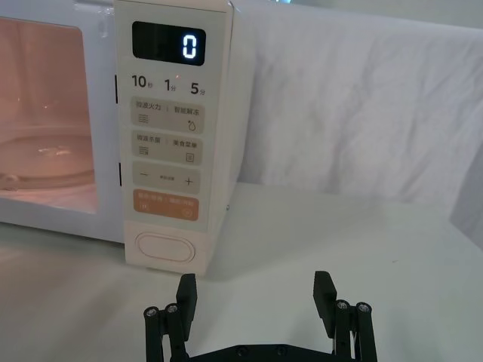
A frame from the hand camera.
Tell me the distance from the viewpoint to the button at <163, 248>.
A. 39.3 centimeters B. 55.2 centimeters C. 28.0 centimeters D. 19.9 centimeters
C.
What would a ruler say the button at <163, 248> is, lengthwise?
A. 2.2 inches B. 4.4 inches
A.
